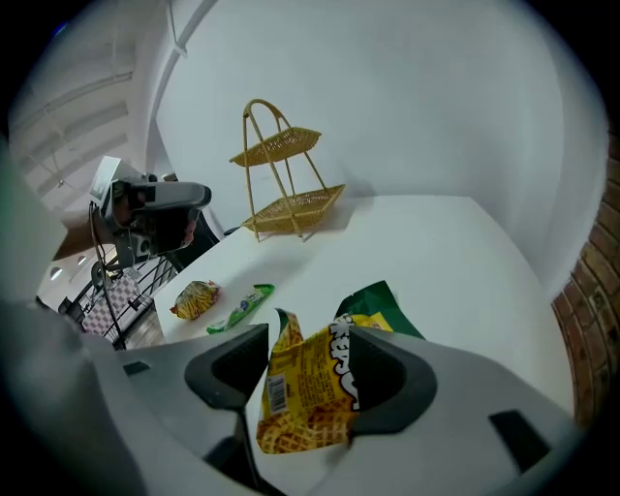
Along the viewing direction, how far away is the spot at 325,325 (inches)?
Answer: 5.8 in.
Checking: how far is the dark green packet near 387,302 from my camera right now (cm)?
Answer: 13.6 cm.
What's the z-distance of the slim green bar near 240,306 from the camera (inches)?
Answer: 7.1 in.
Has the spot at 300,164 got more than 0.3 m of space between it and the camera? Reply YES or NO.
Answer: YES.
